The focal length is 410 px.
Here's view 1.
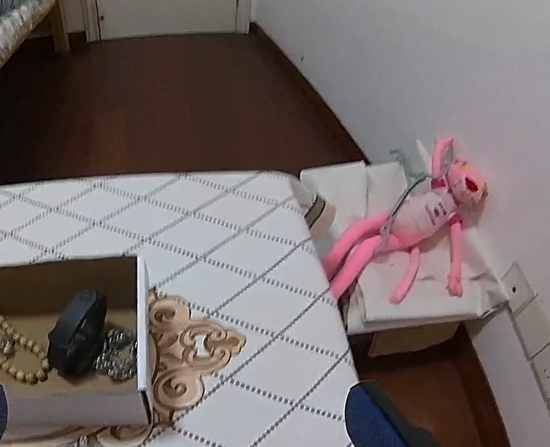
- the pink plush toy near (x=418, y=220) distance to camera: 82.3 centimetres
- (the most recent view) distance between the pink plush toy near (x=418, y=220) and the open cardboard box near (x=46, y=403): 76.1 centimetres
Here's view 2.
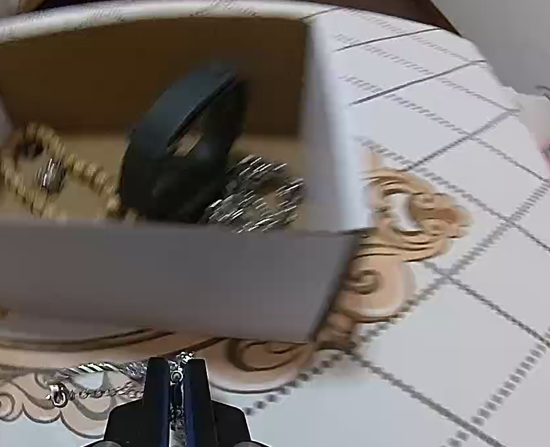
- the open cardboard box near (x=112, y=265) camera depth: 11.1 centimetres
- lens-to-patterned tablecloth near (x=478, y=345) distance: 16.0 centimetres
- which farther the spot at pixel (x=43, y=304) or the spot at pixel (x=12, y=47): the spot at pixel (x=12, y=47)
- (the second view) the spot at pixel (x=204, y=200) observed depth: 17.5 centimetres
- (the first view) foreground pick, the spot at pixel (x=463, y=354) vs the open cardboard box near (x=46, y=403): the open cardboard box near (x=46, y=403)
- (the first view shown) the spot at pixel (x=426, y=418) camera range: 78.2 centimetres
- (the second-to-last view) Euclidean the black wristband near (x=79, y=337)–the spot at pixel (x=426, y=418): 77.3 centimetres
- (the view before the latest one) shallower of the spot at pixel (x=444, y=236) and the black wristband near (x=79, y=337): the black wristband near (x=79, y=337)
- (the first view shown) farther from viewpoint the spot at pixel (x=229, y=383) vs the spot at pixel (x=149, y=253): the spot at pixel (x=149, y=253)
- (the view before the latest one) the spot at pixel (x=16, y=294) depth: 30.8 centimetres
